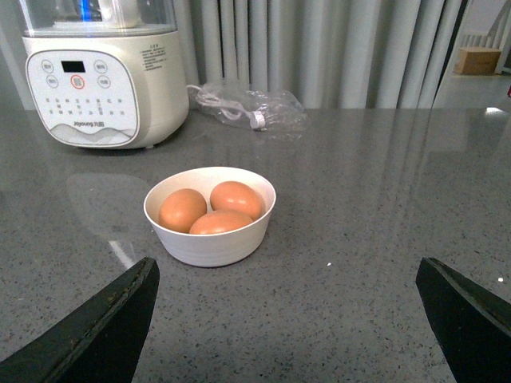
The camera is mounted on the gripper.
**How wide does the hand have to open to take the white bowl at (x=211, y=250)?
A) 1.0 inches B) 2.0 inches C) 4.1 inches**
C)

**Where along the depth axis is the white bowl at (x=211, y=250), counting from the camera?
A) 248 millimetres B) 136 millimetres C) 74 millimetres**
A)

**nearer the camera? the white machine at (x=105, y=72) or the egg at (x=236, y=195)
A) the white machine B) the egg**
B)

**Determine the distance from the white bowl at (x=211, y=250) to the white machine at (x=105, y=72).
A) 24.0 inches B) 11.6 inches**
B)

